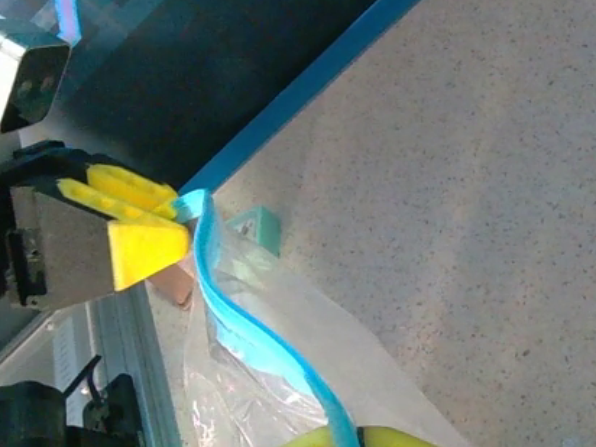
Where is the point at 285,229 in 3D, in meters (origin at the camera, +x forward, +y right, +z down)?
(0.577, -0.011, 0.006)

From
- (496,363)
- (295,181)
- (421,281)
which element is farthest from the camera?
(295,181)

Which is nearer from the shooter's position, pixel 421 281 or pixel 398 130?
pixel 421 281

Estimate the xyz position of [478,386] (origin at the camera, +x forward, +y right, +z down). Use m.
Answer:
(0.375, 0.124, 0.112)

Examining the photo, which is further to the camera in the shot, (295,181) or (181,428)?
(295,181)

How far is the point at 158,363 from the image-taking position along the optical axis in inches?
23.51

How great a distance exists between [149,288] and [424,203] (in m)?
0.349

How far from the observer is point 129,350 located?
0.637 meters

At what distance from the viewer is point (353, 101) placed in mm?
610

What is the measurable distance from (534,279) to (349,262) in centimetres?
16.8

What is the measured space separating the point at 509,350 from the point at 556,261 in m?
0.072

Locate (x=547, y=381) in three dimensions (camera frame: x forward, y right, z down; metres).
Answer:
(0.349, 0.161, 0.102)

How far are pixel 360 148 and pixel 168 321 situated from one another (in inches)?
10.87

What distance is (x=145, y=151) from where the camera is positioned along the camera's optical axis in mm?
714

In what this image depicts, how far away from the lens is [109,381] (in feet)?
2.073

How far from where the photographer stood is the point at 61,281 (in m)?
0.269

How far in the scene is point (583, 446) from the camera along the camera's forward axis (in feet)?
1.041

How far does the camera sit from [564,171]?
0.413 meters

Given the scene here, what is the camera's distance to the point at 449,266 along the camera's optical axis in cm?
43.7

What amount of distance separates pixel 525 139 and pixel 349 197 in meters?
0.171

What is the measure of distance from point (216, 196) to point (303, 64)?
7.73 inches

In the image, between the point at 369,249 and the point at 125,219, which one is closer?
the point at 125,219

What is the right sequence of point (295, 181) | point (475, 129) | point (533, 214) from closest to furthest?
point (533, 214) → point (475, 129) → point (295, 181)
